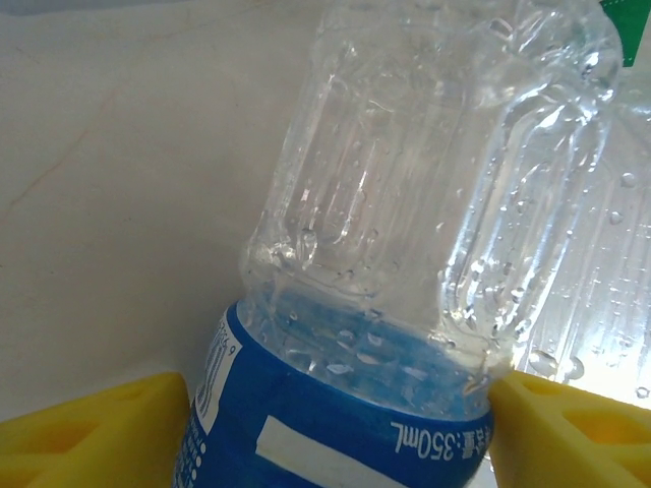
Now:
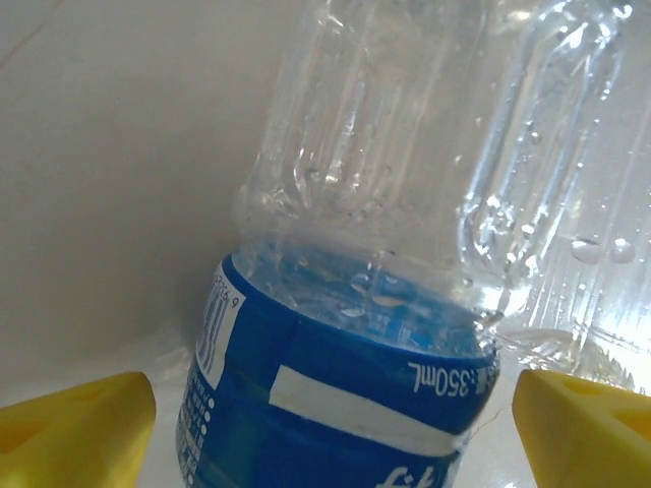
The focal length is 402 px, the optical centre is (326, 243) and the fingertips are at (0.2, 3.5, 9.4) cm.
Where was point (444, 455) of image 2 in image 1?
out of view
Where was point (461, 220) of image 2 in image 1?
[443, 284]
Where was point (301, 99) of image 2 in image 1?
[305, 158]
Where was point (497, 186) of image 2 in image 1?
[481, 252]
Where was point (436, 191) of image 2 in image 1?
[419, 256]
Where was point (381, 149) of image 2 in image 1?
[371, 213]
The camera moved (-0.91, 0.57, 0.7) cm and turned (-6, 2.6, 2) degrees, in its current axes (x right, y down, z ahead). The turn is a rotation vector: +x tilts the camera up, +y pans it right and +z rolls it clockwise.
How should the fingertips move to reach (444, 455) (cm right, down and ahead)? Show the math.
Match in image 1: out of view, so can't triangulate
Depth ≈ 7.5 cm
Right of the camera = (x - centre x) * depth / focal length = (444 - 326) * 7.5 / 402 = 2.2 cm
Down from the camera = (y - centre y) * depth / focal length = (455 - 243) * 7.5 / 402 = 4.0 cm
Offset = (right, down, depth) - fingertips = (2.2, 4.0, 7.5) - (0.2, 3.5, 9.4) = (2.0, 0.5, -1.9) cm
Would closing now pinch that exact spot? maybe
